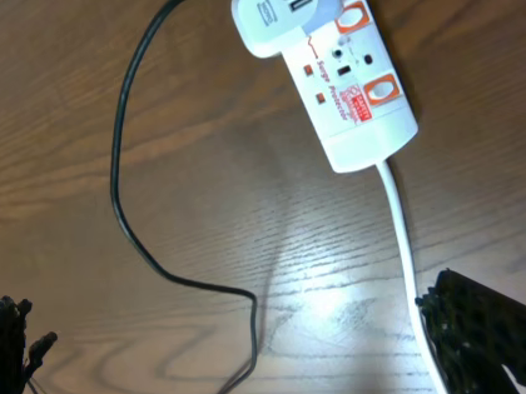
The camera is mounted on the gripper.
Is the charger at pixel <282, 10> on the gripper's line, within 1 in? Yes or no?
No.
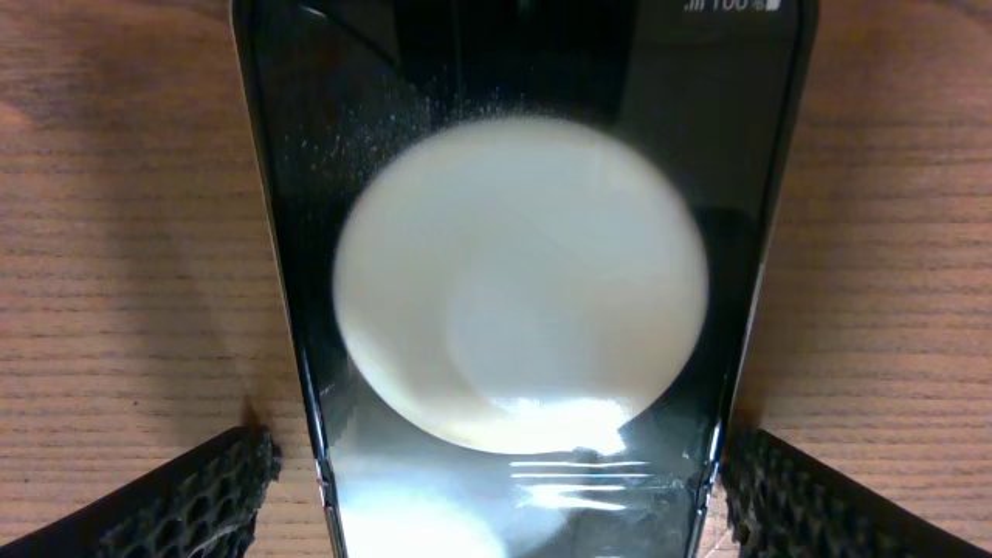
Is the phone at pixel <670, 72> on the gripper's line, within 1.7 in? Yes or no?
No.
